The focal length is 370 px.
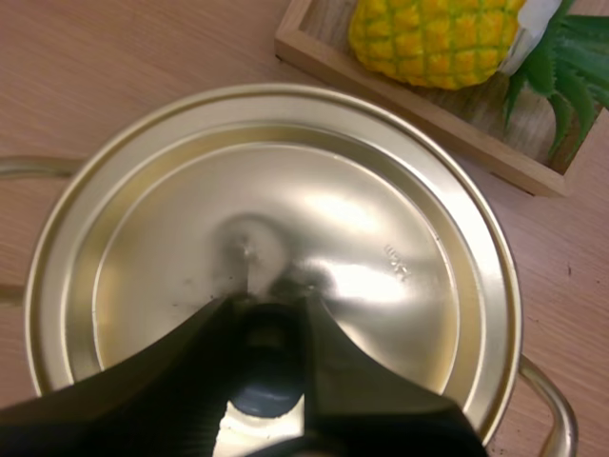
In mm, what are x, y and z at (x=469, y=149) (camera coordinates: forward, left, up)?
(183, -79, 39)

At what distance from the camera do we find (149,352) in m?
0.088

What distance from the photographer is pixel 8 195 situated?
0.621 ft

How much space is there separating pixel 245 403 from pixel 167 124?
3.75 inches

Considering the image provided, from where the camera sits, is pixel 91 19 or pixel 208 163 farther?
pixel 91 19

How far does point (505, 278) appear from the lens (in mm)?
126

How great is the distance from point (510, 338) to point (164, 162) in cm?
13.6

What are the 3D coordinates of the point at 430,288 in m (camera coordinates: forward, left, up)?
(0.135, -0.043, -0.022)

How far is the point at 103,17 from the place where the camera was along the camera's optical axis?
18.1cm

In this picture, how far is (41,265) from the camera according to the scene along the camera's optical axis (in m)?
0.129

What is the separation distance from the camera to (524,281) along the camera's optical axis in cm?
21.0

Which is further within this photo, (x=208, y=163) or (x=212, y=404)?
(x=208, y=163)

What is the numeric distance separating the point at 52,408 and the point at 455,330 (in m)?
0.122

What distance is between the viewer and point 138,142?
0.124 metres

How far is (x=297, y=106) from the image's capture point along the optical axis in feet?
0.399

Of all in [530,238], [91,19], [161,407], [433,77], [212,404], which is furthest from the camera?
[530,238]

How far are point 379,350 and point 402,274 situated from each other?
3.0cm
